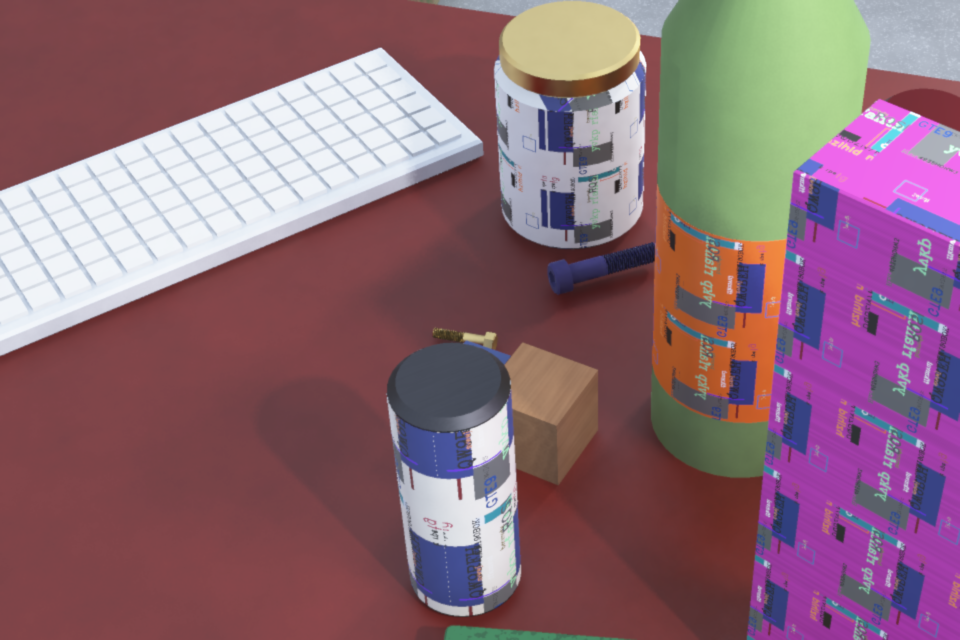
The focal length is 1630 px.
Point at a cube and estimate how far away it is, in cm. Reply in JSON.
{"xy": [551, 411], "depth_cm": 80.0}
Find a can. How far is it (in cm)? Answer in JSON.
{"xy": [456, 477], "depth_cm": 69.5}
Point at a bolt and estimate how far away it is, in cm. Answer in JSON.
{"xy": [597, 267], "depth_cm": 92.3}
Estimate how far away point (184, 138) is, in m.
1.028
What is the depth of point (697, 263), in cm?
73.7
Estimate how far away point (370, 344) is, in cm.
90.6
